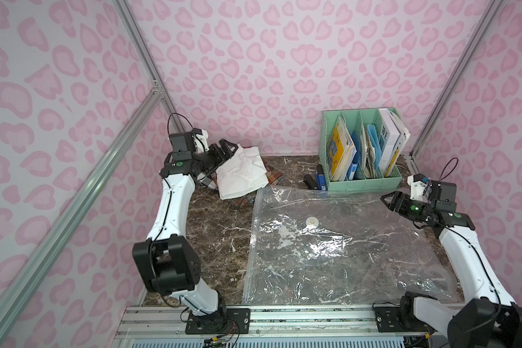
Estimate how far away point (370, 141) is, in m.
0.967
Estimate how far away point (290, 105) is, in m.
1.057
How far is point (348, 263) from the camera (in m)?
0.871
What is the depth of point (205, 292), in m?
0.593
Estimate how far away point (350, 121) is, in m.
1.072
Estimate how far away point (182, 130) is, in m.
1.115
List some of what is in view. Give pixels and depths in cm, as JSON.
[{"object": "yellow book", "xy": [341, 149], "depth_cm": 96.6}, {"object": "black small object", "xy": [309, 181], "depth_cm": 109.5}, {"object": "green desk file organizer", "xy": [357, 147], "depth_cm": 90.3}, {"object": "white book", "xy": [394, 135], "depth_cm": 94.6}, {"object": "blue folder", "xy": [356, 139], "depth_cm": 105.7}]
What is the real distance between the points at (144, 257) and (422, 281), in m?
0.832
